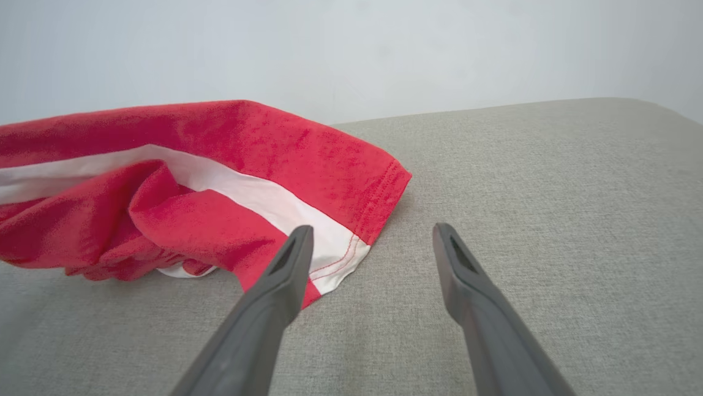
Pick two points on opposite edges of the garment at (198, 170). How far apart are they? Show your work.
Actual size ≈ 12.1 cm
Endpoints: (186, 276), (207, 102)
Size in pixels = sqrt((207 - 186)^2 + (276 - 102)^2) = 175 px
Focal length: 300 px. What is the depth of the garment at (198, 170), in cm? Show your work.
Depth = focal length * actual size / size in pixels = 300 * 12.1 / 175 = 20.7 cm
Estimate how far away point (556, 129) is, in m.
0.33
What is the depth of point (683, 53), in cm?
51.0
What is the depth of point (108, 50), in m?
0.56
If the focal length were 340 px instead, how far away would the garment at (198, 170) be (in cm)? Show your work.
Depth = focal length * actual size / size in pixels = 340 * 12.1 / 175 = 23.5 cm
